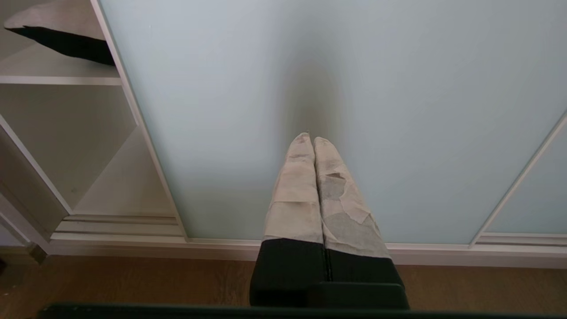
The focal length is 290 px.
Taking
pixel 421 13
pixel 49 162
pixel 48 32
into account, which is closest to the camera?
pixel 421 13

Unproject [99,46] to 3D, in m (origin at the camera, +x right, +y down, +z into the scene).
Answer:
(-0.377, -0.230, 0.572)

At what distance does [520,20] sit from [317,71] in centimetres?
31.8

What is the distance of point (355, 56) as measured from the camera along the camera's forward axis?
0.478m

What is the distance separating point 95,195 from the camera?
0.914 meters

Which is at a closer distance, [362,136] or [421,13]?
[421,13]

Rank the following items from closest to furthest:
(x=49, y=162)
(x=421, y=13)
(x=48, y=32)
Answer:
(x=421, y=13), (x=48, y=32), (x=49, y=162)

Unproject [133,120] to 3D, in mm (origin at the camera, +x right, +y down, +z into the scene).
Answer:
(-620, -164, 1157)

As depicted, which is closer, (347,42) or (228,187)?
(347,42)

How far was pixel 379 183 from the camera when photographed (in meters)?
0.659

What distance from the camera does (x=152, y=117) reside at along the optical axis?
566mm

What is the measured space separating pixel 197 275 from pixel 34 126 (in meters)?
0.599

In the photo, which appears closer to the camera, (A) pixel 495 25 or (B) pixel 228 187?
(A) pixel 495 25

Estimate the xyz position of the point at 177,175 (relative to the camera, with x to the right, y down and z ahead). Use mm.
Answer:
(-251, 34, 663)

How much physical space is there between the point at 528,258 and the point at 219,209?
0.896 m

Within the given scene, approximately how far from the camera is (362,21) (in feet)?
1.457

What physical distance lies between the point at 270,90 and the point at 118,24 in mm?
268

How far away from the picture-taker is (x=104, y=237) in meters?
0.819

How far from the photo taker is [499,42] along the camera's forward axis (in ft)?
1.493

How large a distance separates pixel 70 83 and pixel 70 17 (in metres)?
0.148

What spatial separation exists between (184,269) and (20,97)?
2.053ft

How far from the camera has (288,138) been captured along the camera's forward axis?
0.588 meters

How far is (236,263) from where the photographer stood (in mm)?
879
